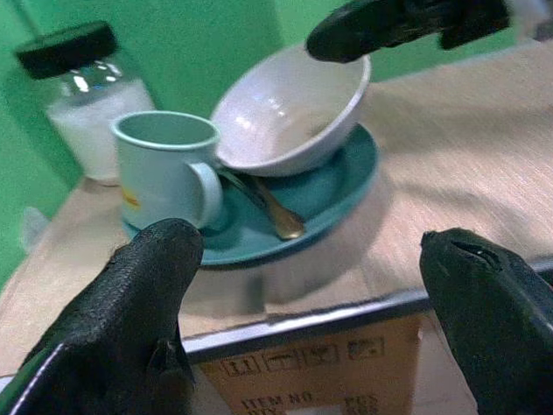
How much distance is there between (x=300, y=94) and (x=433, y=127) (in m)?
0.142

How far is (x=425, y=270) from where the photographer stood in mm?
98

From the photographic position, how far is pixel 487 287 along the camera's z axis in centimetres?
6.9

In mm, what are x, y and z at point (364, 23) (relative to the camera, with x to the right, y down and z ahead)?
(47, -99, 190)

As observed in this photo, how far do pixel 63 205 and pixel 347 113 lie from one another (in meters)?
0.334

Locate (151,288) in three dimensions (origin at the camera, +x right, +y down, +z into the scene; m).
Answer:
(-0.025, 0.016, 0.072)

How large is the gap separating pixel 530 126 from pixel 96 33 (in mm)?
422

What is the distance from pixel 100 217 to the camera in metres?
0.370

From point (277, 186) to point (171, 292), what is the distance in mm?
238

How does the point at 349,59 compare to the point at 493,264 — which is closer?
the point at 493,264

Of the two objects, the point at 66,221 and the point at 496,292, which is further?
the point at 66,221

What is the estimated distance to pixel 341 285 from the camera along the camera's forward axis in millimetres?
241

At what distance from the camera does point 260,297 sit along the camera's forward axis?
0.248 meters

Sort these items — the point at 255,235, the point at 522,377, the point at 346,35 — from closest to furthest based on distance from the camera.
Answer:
the point at 522,377 < the point at 346,35 < the point at 255,235

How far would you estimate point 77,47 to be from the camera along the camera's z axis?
33.0cm

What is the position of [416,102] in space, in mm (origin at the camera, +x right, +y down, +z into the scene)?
(164, -122, 414)

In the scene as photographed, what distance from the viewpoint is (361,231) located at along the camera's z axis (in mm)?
274

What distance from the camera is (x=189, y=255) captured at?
0.094m

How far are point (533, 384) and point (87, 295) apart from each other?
3.06 inches

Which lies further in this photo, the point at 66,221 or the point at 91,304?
the point at 66,221

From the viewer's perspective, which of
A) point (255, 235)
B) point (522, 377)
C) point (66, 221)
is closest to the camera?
point (522, 377)

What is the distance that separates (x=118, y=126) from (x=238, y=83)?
0.482 ft

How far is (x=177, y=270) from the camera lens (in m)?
0.085
